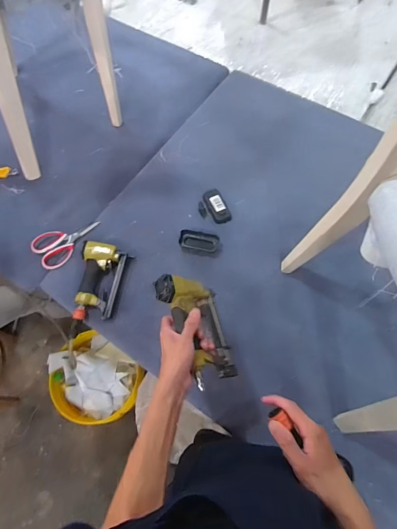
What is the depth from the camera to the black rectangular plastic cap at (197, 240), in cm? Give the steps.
Edges: (178, 238), (220, 245)
Physical span parallel to the image plane ≈ 11.8 cm
Apparent span = √((220 - 178)² + (245 - 238)²) = 43 px
Focal length ≈ 330 px
Distance from the camera = focal length × physical span / apparent span = 330 × 11.8 / 43 = 90.6 cm
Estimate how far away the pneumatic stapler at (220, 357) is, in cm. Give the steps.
Edges: (175, 275), (223, 377)
Physical span parallel to the image plane ≈ 21.2 cm
Apparent span = √((223 - 175)² + (377 - 275)²) = 113 px
Distance from the camera = focal length × physical span / apparent span = 330 × 21.2 / 113 = 61.9 cm
